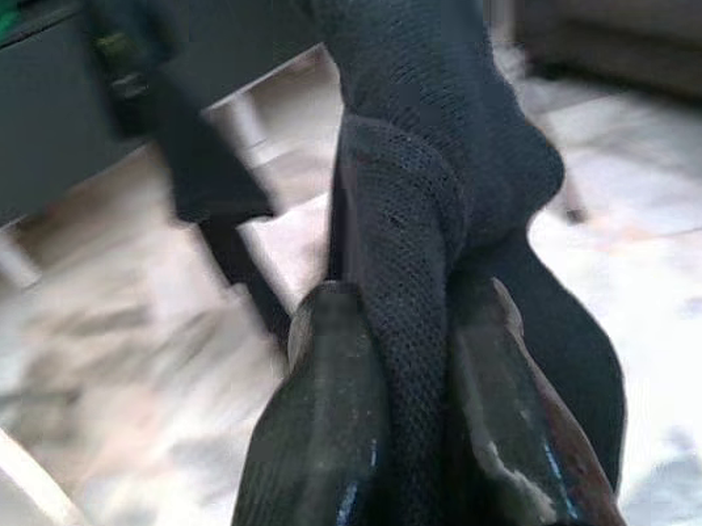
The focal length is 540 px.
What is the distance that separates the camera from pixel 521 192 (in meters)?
0.113

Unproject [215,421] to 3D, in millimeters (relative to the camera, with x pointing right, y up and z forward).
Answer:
(-245, -290, 964)

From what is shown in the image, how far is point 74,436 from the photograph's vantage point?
1.004 metres

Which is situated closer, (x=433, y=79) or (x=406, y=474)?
(x=406, y=474)

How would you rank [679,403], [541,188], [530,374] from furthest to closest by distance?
[679,403] > [541,188] > [530,374]

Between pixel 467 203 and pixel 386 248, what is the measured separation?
0.076 feet

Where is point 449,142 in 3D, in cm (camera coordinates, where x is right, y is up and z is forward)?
(1.6, 2.0, 8.8)

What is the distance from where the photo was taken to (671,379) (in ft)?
2.816

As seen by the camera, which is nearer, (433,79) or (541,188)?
(433,79)

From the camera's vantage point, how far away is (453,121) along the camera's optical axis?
0.090 meters

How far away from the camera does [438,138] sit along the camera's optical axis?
8.7cm

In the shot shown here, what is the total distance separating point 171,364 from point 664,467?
2.931 feet

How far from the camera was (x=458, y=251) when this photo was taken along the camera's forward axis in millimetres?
81

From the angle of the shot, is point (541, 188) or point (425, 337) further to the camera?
point (541, 188)

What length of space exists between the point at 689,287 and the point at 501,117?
102.5cm

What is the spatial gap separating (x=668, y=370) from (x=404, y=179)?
966 millimetres

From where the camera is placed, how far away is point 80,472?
95.3cm

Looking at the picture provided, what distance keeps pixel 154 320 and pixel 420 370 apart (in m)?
1.187

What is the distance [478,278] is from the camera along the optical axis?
0.257 ft

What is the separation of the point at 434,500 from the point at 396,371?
0.016m

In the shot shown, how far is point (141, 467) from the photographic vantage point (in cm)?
93.7

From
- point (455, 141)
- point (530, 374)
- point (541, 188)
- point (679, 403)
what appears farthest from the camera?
point (679, 403)

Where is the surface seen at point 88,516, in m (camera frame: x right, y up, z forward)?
(-0.446, -0.432, 0.898)
